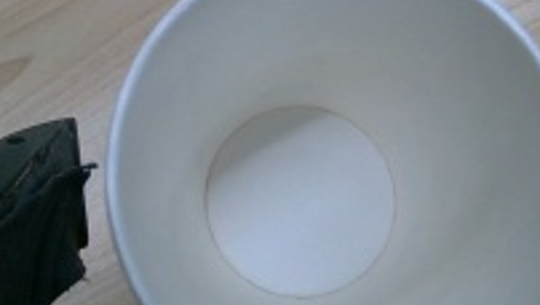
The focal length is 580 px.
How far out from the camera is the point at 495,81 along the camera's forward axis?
3.41 inches

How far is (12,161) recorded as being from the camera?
79 mm

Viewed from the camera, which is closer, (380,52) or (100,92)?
(380,52)

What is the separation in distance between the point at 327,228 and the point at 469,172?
66 mm

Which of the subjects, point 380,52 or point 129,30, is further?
point 129,30

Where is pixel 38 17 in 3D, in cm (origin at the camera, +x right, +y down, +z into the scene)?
(-6.9, -4.1, 17.2)

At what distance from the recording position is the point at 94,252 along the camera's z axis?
0.533ft

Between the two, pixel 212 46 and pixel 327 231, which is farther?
pixel 327 231

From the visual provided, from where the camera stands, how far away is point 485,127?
0.093m

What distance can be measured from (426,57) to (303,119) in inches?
2.79

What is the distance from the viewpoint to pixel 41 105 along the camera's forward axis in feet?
0.552

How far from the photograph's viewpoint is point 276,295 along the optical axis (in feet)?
0.505

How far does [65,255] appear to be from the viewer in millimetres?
84

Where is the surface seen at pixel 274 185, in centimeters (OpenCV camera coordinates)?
(0.1, 0.9, 16.4)

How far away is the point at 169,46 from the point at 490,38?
4.6 centimetres

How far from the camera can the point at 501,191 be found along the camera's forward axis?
91 mm

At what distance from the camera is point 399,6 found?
90 mm

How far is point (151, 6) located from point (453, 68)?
10.8 cm

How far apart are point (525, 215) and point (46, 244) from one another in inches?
2.67

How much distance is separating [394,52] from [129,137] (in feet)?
0.163

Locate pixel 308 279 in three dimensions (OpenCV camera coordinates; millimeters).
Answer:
(11, 35, 160)
